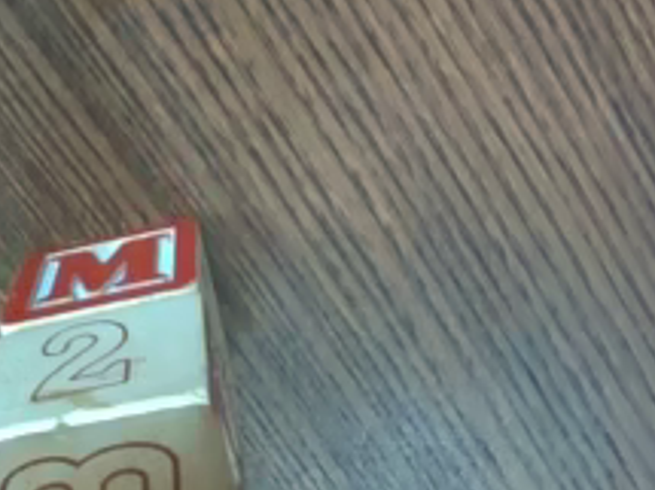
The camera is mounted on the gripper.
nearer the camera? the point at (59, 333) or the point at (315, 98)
point at (59, 333)
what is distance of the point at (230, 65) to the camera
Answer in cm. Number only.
15.8
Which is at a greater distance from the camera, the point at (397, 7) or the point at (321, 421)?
point at (321, 421)
